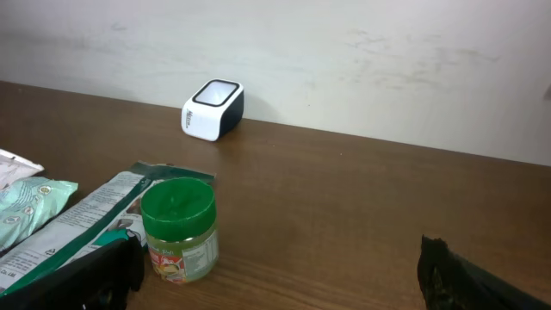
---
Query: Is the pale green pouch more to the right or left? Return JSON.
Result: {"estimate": "left"}
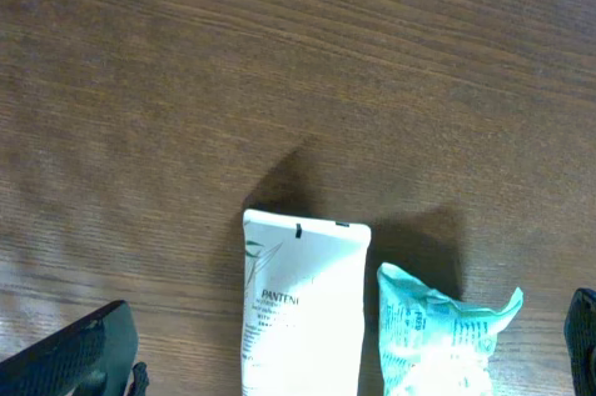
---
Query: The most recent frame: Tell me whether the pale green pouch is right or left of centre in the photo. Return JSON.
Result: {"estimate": "right"}
